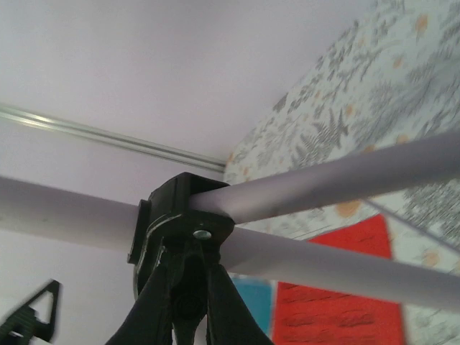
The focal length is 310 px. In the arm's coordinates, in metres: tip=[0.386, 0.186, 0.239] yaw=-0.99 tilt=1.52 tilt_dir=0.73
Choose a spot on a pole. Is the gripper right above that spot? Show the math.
Pole: at (444, 157)
Going straight down, the gripper lands at: (192, 285)
Gap right in the picture ≈ 0.058 m
Gap up in the picture ≈ 0.008 m
Picture right, in the arm's axes = (cos(yaw), sin(yaw)) = (cos(-0.99), sin(-0.99)) = (0.549, -0.836)
Picture up, in the arm's axes = (-sin(yaw), cos(yaw)) = (0.836, 0.549)
Move = gap right · picture right + gap up · picture up = 0.058 · (0.549, -0.836) + 0.008 · (0.836, 0.549) = (0.039, -0.044) m
Target = tip + move = (0.386, 0.186) + (0.039, -0.044) = (0.425, 0.142) m
Distance to move = √(0.039² + (-0.044)²) = 0.059 m
Lined up (within 0.02 m)? 0.059 ≥ 0.02, so no
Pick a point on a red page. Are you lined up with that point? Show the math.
Red page: at (321, 316)
Going straight down, the gripper lands at: (192, 285)
Gap right in the picture ≈ -0.202 m (as if seen from straight overhead; perspective puts the point's pixel right of the landing spot)
Gap up in the picture ≈ 0.147 m (as if seen from straight overhead; perspective puts the point's pixel below the landing spot)
Picture right, in the arm's axes = (cos(yaw), sin(yaw)) = (cos(-0.99), sin(-0.99)) = (0.549, -0.836)
Picture up, in the arm's axes = (-sin(yaw), cos(yaw)) = (0.836, 0.549)
Move = gap right · picture right + gap up · picture up = -0.202 · (0.549, -0.836) + 0.147 · (0.836, 0.549) = (0.012, 0.250) m
Target = tip + move = (0.386, 0.186) + (0.012, 0.250) = (0.398, 0.436) m
Distance to move = √(0.012² + 0.250²) = 0.250 m
Lined up (within 0.02 m)? 0.250 ≥ 0.02, so no
